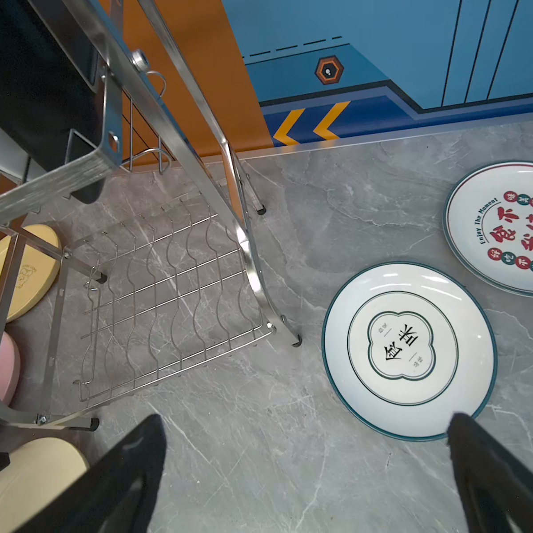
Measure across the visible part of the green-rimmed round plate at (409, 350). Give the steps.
True span ≈ 19.9 cm
Opposite edges: (338, 395), (477, 304)
Span in the image = √((477 - 338)² + (395 - 304)²) = 166 px
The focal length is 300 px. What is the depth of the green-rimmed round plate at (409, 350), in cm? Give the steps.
Distance from the camera = focal length × true span / span in the image = 300 × 19.9 / 166 = 36.0 cm
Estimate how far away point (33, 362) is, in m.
0.496
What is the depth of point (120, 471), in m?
0.073
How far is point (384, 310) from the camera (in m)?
0.404
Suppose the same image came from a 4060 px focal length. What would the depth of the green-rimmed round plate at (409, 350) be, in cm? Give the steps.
Distance from the camera = focal length × true span / span in the image = 4060 × 19.9 / 166 = 486.7 cm
